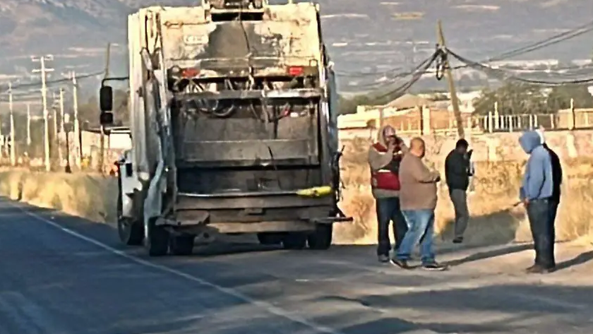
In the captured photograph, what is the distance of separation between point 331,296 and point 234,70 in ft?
24.1

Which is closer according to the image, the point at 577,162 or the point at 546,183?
the point at 546,183

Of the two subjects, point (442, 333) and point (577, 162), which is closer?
point (442, 333)

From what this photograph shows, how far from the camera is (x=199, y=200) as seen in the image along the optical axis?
23.8m

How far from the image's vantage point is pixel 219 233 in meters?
24.0

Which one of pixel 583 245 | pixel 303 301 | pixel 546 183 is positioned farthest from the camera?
pixel 583 245

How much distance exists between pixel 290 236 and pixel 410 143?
490cm

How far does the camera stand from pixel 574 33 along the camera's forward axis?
178 feet

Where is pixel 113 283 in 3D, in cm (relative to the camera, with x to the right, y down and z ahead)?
(-225, 143, 2027)

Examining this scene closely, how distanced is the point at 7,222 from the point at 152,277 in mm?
19488

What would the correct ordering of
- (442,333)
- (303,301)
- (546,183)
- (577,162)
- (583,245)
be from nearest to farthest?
(442,333), (303,301), (546,183), (583,245), (577,162)

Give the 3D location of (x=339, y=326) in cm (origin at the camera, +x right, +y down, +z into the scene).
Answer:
(39, 144, 1495)

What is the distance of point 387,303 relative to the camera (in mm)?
16950

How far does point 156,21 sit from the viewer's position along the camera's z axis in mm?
24616

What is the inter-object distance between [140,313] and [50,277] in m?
5.34

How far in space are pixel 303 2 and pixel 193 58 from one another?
89.3 inches

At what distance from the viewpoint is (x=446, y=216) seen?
1272 inches

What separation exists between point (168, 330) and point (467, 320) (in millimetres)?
2759

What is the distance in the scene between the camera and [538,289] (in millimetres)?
18385

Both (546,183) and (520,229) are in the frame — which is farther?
(520,229)

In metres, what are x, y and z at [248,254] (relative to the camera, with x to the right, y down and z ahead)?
(-0.73, 1.33, 25.03)

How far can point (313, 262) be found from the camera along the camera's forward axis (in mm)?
22919

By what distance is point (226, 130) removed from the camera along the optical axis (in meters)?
24.1
